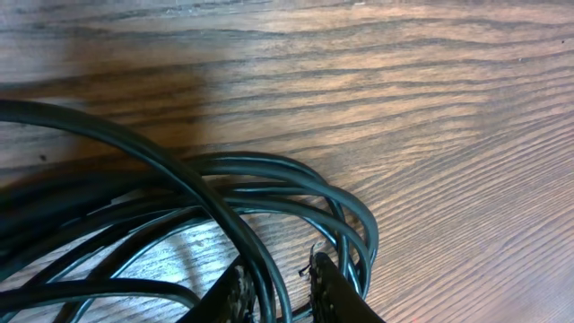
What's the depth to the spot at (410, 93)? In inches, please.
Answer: 5.1 inches
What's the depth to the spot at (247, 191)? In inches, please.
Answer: 4.3 inches
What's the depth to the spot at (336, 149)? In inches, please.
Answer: 4.8 inches
